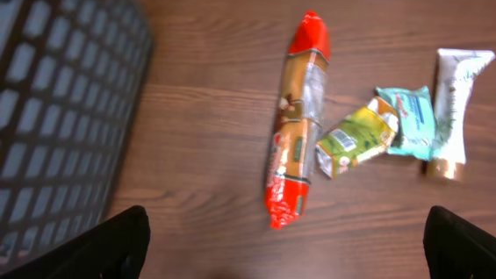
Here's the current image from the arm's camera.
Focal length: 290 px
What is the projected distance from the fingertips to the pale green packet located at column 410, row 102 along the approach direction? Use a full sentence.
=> For the fingertips to be even with the pale green packet located at column 410, row 102, the arm must advance 31.5 cm.
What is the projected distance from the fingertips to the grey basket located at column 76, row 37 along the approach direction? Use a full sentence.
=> For the fingertips to be even with the grey basket located at column 76, row 37, the arm must advance 19.4 cm.
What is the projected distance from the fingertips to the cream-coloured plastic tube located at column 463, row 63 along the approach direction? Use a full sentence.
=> For the fingertips to be even with the cream-coloured plastic tube located at column 463, row 63, the arm must advance 34.3 cm.
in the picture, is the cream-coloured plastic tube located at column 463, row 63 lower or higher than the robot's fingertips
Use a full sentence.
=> The cream-coloured plastic tube located at column 463, row 63 is higher in the picture.
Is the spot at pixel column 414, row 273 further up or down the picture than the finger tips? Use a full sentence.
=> The spot at pixel column 414, row 273 is further down in the picture.
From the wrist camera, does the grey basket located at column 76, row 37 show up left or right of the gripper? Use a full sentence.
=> In this image, the grey basket located at column 76, row 37 sits on the gripper's left.
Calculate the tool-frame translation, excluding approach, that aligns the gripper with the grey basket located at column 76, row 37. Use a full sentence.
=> It's 18.7 cm left and 2.8 cm up in the gripper's frame.
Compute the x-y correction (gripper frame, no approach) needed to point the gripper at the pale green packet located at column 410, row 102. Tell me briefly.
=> Move the gripper 18.8 cm right and 8.5 cm down.
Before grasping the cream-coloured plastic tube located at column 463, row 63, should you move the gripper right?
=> yes
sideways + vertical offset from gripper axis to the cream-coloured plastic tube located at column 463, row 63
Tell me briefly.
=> Go 26.7 cm right and 3.4 cm down.
